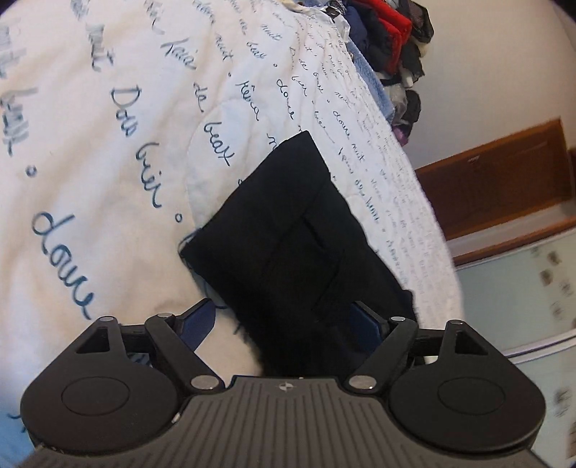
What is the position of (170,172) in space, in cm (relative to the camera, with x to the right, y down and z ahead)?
(-6.9, -4.2, 14.7)

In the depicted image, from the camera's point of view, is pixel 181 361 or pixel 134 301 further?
pixel 134 301

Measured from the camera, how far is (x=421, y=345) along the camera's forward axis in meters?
0.09

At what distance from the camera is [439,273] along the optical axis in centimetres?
68.5

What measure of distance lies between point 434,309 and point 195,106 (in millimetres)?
630

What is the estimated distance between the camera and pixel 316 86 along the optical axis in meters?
0.36

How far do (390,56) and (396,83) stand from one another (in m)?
0.32

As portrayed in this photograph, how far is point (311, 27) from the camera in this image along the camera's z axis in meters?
0.46

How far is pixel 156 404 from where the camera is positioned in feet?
0.16

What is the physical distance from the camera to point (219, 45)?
0.664 feet

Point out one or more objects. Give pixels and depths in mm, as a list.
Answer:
- black pants (288, 248): 192 mm
- wooden door (496, 179): 2018 mm
- white bedspread (107, 179): 113 mm

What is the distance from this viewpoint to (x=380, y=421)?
1.85 inches

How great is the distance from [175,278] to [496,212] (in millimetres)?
3104

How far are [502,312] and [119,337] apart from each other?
5.396 ft

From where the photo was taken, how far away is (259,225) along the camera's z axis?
182 mm

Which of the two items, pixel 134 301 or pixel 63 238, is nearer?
pixel 63 238

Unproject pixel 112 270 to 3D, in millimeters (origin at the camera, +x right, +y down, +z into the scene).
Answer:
(-83, 13, 108)

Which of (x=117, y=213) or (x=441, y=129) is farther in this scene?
(x=441, y=129)
